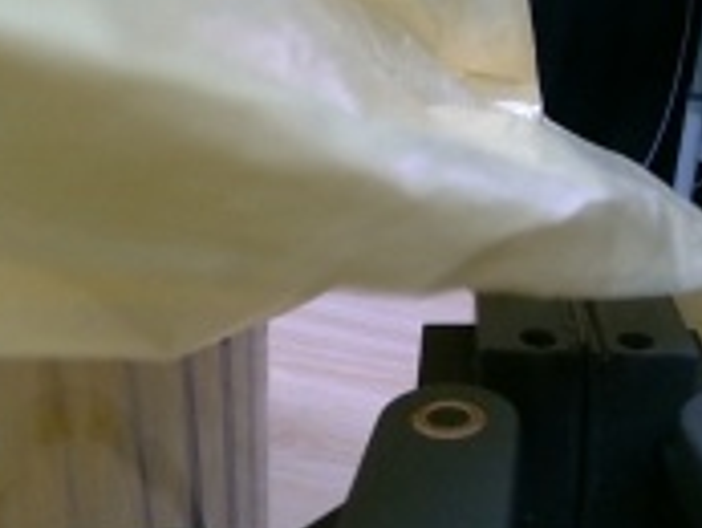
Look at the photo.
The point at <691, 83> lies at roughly 184 cm from the camera.
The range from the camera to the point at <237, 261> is 9 cm.
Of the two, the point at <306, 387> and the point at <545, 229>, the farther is the point at <306, 387>.
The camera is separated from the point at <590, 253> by 9 cm.
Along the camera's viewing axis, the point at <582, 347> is 8 cm out.
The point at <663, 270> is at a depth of 10 cm.
